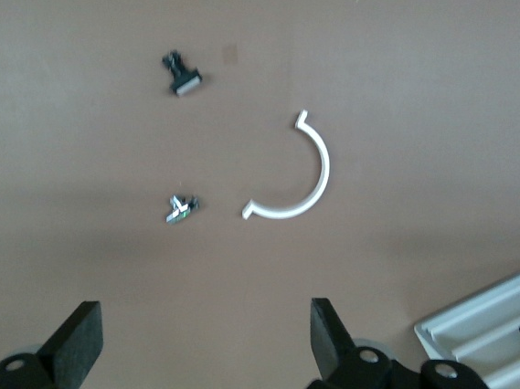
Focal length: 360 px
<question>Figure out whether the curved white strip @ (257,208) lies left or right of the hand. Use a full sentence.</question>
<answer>The curved white strip @ (257,208) lies to the gripper's right.</answer>
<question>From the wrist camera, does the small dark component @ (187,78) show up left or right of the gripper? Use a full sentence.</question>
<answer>To grasp the small dark component @ (187,78), the jaws have to slide left.</answer>
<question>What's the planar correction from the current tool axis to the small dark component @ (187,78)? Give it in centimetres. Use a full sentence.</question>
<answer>To center the small dark component @ (187,78) on the tool axis, the gripper moves 5.6 centimetres to the left and 17.4 centimetres up.</answer>
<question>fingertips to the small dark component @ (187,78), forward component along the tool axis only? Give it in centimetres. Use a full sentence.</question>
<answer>Along where the gripper points, the separation between its tips and the small dark component @ (187,78) is 39.6 centimetres.</answer>
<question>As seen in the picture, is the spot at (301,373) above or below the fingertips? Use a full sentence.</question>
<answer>In the picture, the spot at (301,373) is below the fingertips.</answer>
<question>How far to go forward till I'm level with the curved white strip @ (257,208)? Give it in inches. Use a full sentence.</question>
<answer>The axial distance from the jaws to the curved white strip @ (257,208) is 16.2 inches.</answer>
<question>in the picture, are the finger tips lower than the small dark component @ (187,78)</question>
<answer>Yes.</answer>
